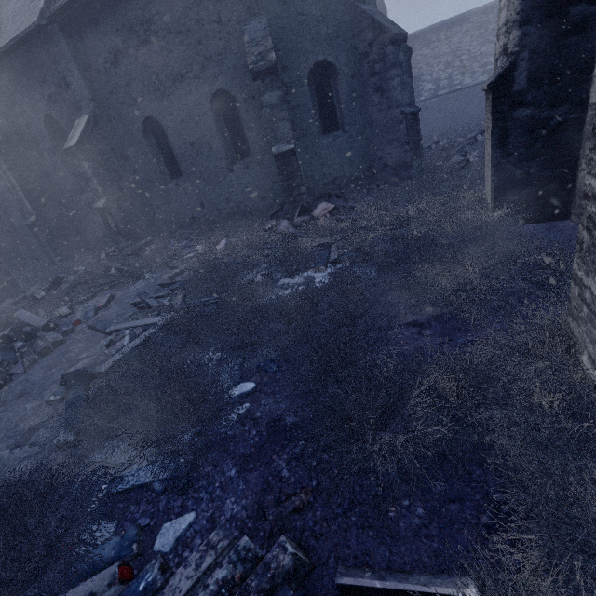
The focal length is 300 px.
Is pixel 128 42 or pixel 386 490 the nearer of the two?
pixel 386 490

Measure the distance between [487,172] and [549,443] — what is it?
16.7ft

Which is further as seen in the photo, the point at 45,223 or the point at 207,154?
the point at 45,223

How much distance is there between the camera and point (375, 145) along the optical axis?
9555 mm

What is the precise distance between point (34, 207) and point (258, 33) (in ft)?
35.5

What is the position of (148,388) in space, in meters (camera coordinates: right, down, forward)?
(-1.64, 1.00, 3.28)

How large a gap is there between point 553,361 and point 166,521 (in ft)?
10.8

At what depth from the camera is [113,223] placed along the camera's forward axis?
10.3m

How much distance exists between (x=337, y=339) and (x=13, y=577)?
2794 millimetres

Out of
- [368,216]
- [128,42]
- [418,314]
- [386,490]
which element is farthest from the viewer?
[128,42]

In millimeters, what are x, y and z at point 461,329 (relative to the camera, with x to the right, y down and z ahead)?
(1823, 348, 3324)

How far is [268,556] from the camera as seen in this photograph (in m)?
1.78

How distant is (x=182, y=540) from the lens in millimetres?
2133

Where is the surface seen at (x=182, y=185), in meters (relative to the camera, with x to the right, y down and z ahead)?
(-4.10, -4.00, 10.62)

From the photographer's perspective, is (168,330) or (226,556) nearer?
(226,556)

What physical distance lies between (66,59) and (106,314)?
28.8 feet

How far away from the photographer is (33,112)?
10.8m

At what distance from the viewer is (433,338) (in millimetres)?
3309

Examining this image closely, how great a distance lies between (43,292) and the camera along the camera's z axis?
7781mm

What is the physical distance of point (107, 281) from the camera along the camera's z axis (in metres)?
8.60

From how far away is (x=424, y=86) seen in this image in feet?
93.5

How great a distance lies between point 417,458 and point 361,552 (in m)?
0.73

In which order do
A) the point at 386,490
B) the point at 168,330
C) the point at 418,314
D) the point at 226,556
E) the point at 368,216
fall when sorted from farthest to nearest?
1. the point at 368,216
2. the point at 168,330
3. the point at 418,314
4. the point at 386,490
5. the point at 226,556
